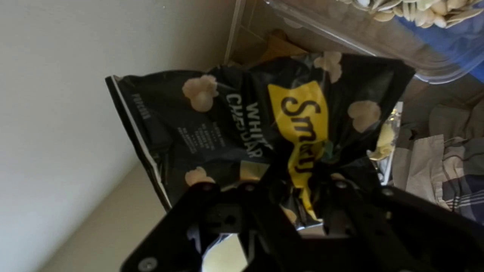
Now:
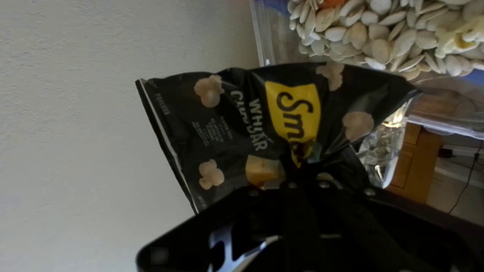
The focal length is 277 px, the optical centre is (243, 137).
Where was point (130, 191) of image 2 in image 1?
[53, 106]
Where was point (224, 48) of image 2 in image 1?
out of view
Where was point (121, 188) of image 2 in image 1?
[43, 100]
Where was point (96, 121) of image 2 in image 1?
[24, 10]
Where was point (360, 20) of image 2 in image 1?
out of view
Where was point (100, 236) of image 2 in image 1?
[9, 149]
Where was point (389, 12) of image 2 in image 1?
out of view
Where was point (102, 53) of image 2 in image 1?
out of view
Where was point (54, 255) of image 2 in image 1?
out of view
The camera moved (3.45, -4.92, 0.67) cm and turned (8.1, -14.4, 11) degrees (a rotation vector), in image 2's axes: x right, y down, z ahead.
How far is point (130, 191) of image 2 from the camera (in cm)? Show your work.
Same point in image 1: (53, 106)
Lens distortion: small
With the camera's turn undone = (53, 106) rotated by (-8.1, 14.4, -11) degrees = (143, 173)
Disparity in y = 173 - 191 = -18 px
Pixels from centre = 173 - 137 = 36 px
Depth = (focal length * move down - pixels from centre * move ahead) / disparity = (277 * (-4.92) - 36 * 0.67) / (-18) = (-1362.84 - 24.12) / (-18) = -1386.96 / (-18) = 77.1 cm
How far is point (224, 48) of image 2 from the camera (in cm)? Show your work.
Same point in image 1: out of view, so can't triangulate
Depth: about 89.2 cm
